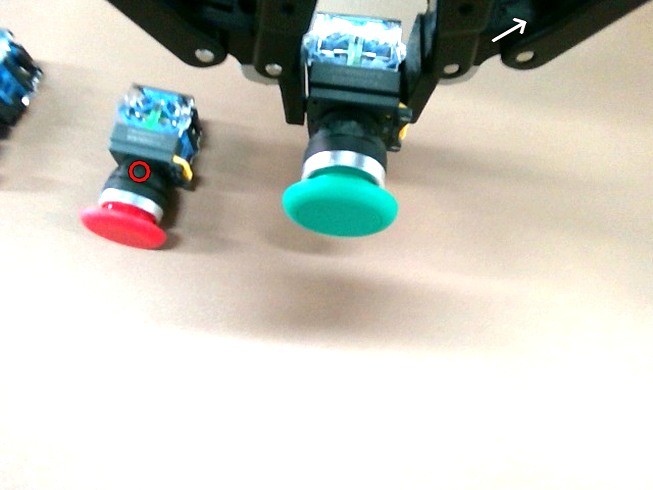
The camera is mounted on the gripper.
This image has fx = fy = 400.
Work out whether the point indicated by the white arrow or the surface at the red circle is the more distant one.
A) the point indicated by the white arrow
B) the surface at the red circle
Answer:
B
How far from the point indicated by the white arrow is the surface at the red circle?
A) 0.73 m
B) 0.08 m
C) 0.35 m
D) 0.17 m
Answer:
D
